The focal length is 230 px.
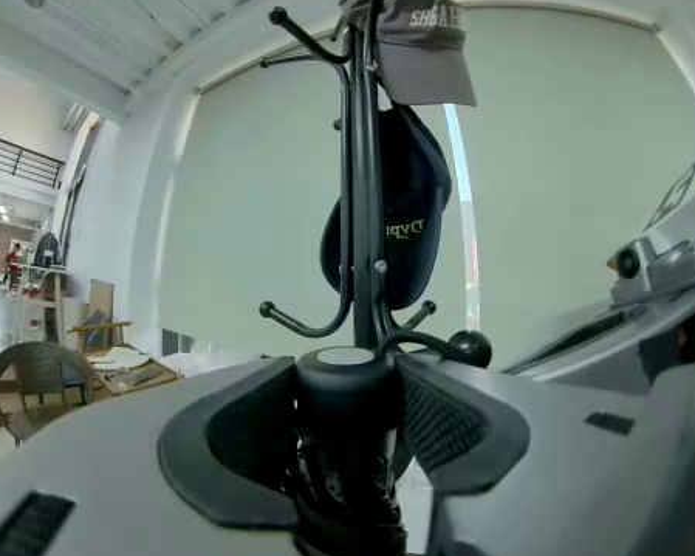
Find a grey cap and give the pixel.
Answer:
(418, 30)

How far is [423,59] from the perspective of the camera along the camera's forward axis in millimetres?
194

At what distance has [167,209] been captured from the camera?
1.296m

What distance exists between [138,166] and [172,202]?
0.393 meters

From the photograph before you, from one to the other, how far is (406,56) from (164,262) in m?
1.669

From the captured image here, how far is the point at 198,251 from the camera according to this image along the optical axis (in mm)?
1175

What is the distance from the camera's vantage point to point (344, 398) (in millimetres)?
94

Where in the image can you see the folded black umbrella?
(347, 477)

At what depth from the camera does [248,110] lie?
1.127m

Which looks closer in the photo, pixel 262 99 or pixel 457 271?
pixel 457 271

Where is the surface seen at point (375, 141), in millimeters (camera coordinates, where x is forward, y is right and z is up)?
(218, 30, 142)

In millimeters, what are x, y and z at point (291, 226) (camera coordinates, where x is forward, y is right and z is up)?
(981, -244, 220)

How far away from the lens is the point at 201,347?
4.064 ft

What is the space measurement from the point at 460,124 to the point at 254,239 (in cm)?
103.2

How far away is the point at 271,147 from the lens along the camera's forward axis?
1.044 m

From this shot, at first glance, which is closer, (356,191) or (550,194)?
(356,191)

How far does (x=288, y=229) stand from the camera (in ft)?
3.234

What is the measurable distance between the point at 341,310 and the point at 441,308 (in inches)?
24.87

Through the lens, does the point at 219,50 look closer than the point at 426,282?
No

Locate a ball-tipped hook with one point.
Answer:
[468, 350]
